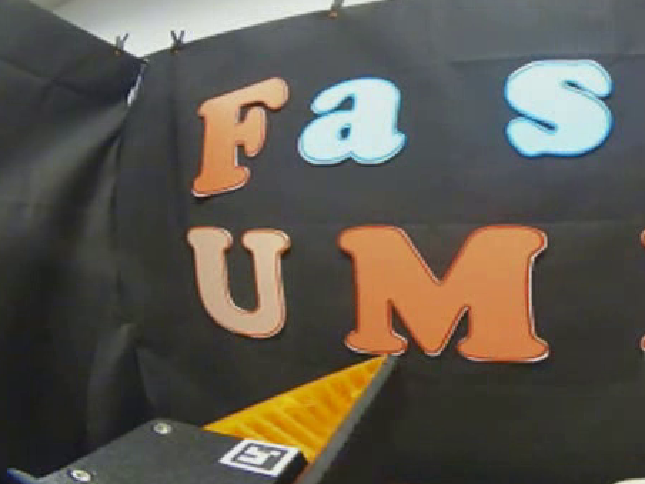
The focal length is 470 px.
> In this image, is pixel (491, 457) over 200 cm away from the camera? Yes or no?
no
